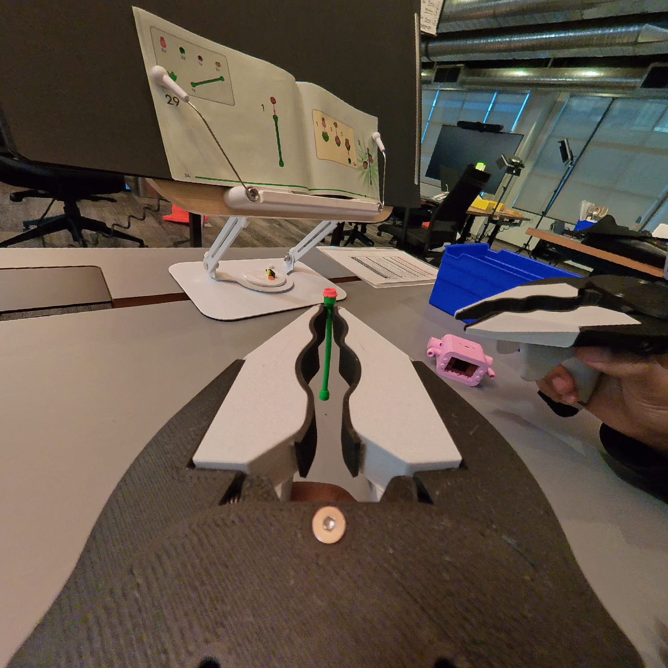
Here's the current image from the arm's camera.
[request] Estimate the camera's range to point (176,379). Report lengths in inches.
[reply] It's about 9.2 in away.
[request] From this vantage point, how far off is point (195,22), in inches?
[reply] I'd say 8.1 in.
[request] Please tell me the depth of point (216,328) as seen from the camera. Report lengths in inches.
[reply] I'd say 12.0 in.
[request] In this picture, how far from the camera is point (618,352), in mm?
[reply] It's about 191 mm away.
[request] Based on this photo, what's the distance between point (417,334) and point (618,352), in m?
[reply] About 0.222 m, straight-line.
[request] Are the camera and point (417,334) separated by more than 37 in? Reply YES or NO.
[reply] NO.
